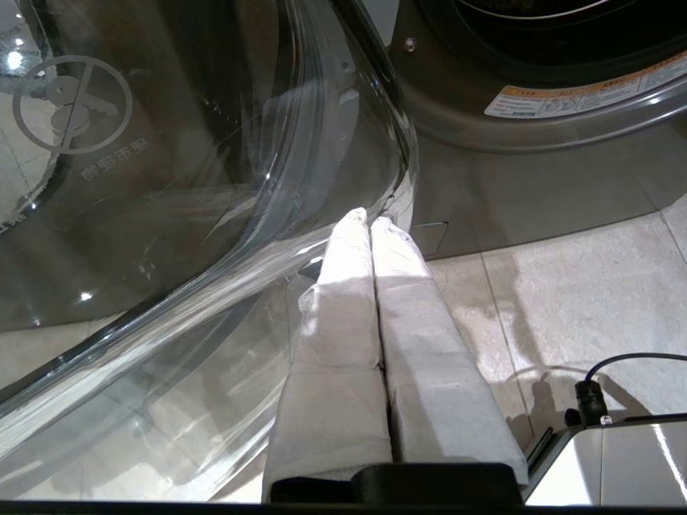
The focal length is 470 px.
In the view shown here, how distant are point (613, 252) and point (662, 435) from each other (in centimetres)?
44.7

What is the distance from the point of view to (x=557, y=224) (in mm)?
774

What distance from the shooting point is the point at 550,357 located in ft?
2.496

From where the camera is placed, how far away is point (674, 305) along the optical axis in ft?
2.592

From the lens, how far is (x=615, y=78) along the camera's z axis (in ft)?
1.653

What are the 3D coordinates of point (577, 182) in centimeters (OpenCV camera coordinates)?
(31.9, -10.3, 63.9)

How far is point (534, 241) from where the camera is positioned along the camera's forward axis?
32.36 inches

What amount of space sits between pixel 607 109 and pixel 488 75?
0.173 metres

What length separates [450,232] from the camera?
0.709 m

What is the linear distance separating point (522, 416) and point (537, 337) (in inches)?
5.24

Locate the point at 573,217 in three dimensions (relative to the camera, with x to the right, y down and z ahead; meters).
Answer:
(0.374, -0.065, 0.762)

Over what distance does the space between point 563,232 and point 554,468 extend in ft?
1.579

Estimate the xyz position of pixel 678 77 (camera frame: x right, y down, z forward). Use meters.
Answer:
(0.369, -0.199, 0.518)

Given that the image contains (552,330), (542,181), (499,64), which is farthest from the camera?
(552,330)

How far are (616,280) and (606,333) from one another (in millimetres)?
100

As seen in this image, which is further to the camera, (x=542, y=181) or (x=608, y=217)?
(x=608, y=217)

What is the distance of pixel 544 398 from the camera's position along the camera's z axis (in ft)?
2.400

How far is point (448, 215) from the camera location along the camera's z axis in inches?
25.80

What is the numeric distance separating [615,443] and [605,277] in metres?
0.429

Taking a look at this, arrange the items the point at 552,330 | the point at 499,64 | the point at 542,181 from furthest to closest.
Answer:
the point at 552,330, the point at 542,181, the point at 499,64

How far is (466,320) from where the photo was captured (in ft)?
2.572

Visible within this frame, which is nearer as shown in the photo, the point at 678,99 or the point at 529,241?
the point at 678,99

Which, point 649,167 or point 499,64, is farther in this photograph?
point 649,167
